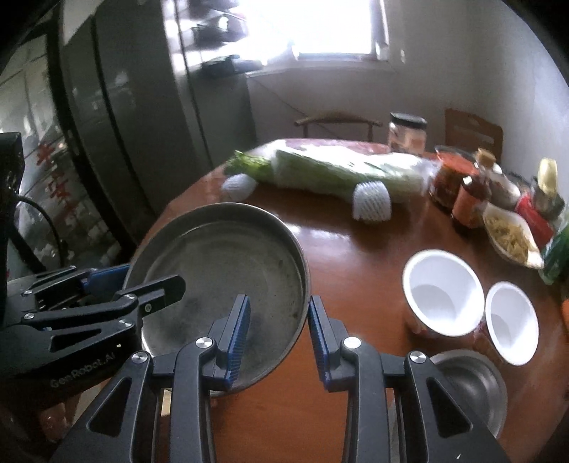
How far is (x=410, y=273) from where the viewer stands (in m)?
0.202

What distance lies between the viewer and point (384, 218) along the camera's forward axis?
0.999ft

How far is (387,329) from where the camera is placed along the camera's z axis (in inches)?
8.44

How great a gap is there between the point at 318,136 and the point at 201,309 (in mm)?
1298

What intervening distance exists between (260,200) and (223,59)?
2.636 feet

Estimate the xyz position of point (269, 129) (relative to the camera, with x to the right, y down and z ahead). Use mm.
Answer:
(-74, -734, 1277)

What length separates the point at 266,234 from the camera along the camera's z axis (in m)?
0.158

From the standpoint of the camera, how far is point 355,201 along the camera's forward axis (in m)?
0.321

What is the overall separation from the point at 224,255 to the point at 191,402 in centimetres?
12.1

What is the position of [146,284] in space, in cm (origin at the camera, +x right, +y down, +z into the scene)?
(-8.2, 2.5, 11.4)

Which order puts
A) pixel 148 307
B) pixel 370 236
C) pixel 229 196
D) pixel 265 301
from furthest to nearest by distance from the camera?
pixel 229 196
pixel 370 236
pixel 265 301
pixel 148 307

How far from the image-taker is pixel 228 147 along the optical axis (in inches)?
40.54

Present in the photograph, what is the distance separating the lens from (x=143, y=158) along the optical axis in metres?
0.873

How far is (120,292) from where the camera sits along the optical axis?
0.096 m

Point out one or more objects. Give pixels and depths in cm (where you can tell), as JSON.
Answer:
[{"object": "brown round table", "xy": [356, 249], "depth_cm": 30.5}, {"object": "steel bowl", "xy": [473, 385]}, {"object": "round grey metal plate", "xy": [221, 264], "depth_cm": 15.9}]

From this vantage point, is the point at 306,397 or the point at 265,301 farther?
the point at 306,397

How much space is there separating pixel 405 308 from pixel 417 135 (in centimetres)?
40.8

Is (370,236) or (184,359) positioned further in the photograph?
(370,236)
